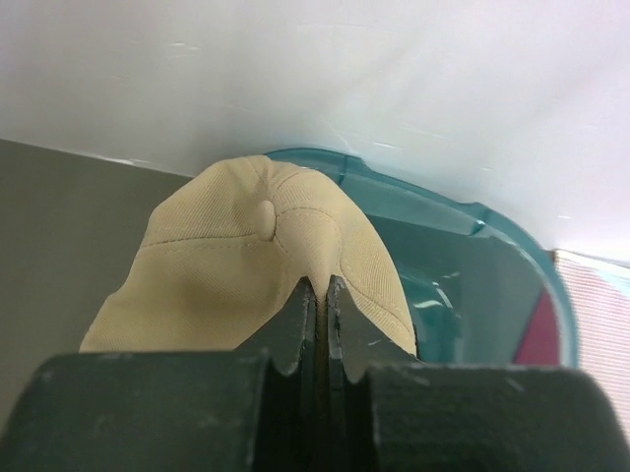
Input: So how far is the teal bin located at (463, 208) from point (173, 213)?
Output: approx 18.3cm
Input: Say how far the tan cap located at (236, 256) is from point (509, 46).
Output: Around 13.8cm.
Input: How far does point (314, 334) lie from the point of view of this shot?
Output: The depth is 9.5cm.
